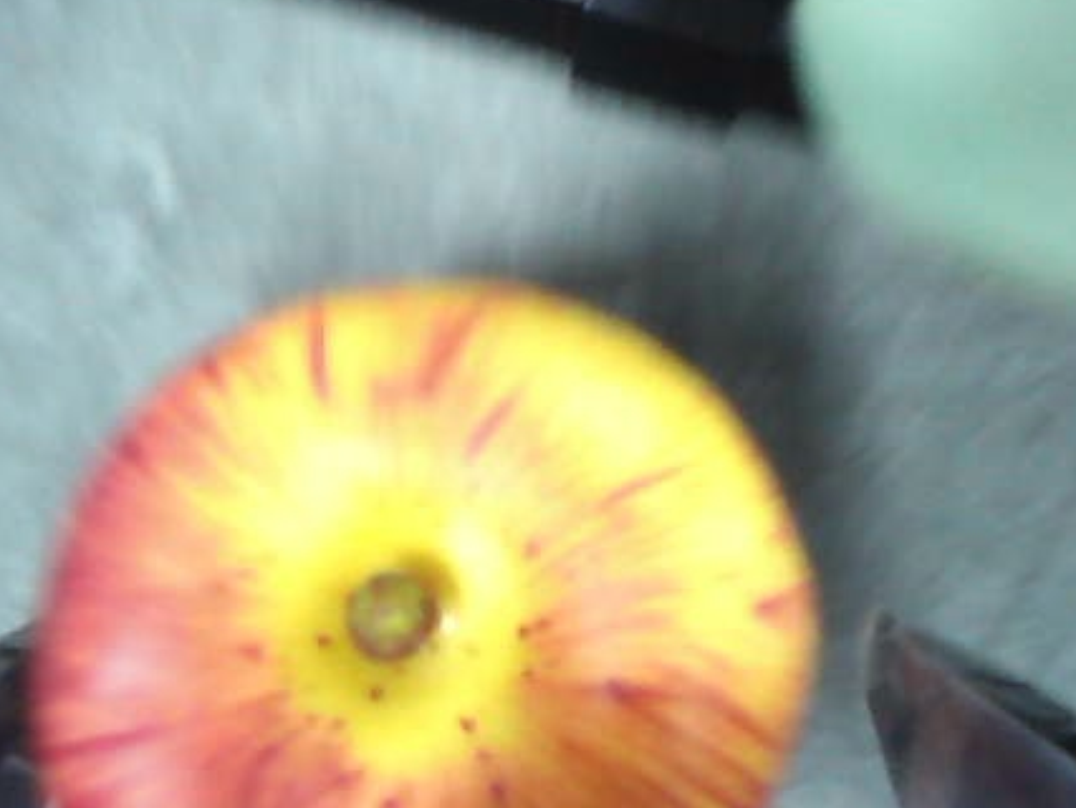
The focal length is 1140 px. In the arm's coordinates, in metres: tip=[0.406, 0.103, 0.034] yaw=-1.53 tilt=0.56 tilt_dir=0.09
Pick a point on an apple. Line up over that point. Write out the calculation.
Apple: at (423, 632)
Where the gripper would land: (478, 642)
Gap right in the image: about -0.004 m
Gap up in the image: about 0.001 m
Image right, in the arm's axes = (cos(yaw), sin(yaw)) = (cos(-1.53), sin(-1.53)) = (0.041, -0.999)
Image up, in the arm's axes = (-sin(yaw), cos(yaw)) = (0.999, 0.041)
Move = gap right * image right + gap up * image up = -0.004 * (0.041, -0.999) + 0.001 * (0.999, 0.041) = (0.001, 0.004) m
Goal = tip + move = (0.406, 0.103) + (0.001, 0.004) = (0.407, 0.107) m
Distance to move = sqrt(0.001^2 + 0.004^2) = 0.004 m
Lined up before the move (within 0.02 m)? 0.004 < 0.02, so yes
